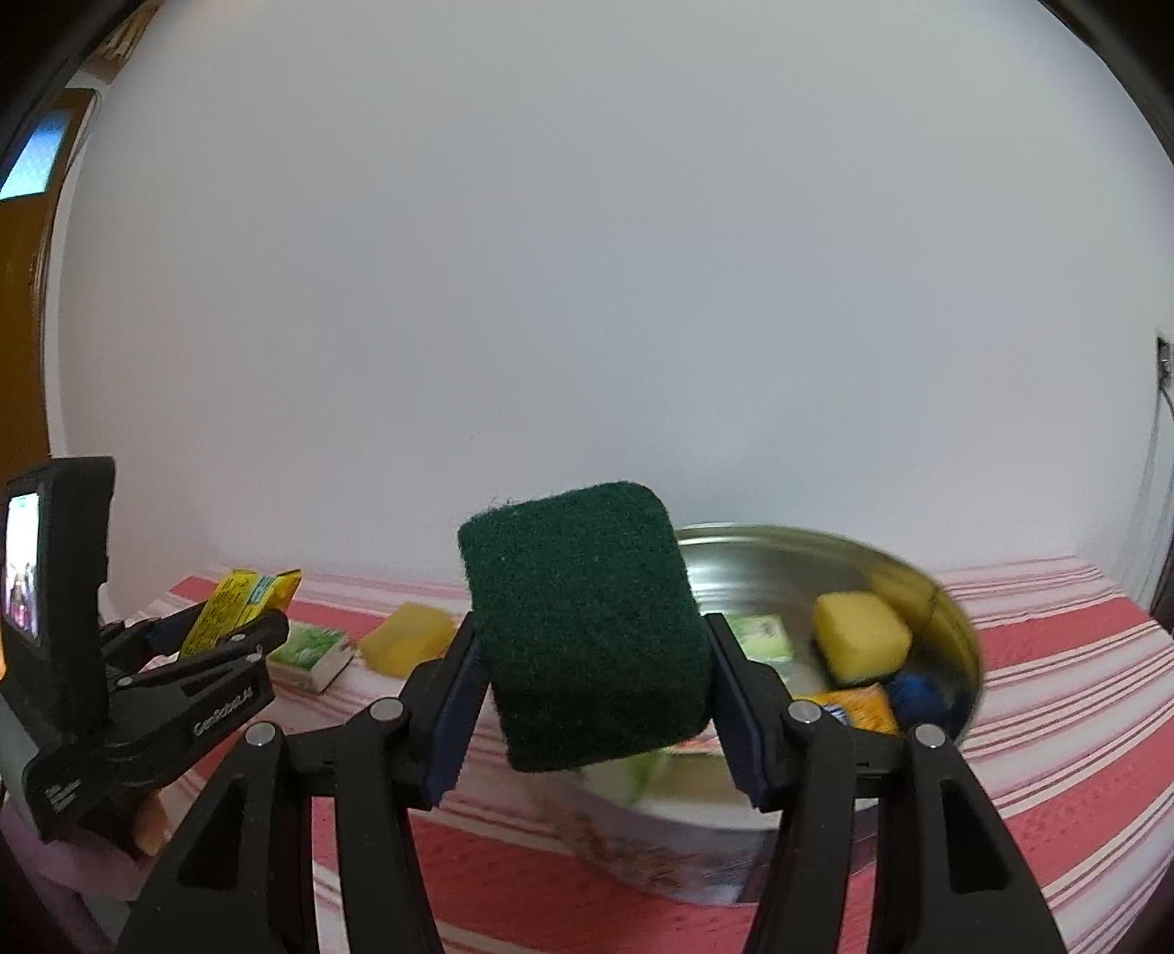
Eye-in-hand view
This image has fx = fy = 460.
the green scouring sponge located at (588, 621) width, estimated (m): 0.049
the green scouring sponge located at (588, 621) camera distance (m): 0.097
